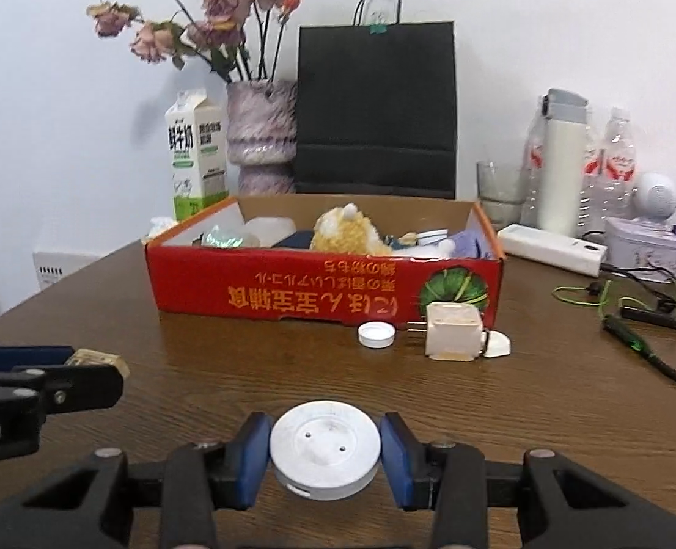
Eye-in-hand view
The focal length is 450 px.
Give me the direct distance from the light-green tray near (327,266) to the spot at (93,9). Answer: I can't answer that: there isn't a light-green tray in the photo.
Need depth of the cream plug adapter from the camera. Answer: About 33.7 centimetres.
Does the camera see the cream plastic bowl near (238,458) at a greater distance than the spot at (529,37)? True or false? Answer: I can't find the cream plastic bowl in this picture.
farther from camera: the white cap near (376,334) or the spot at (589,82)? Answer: The spot at (589,82) is deeper.
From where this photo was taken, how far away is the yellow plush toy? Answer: 37.7 centimetres from the camera.
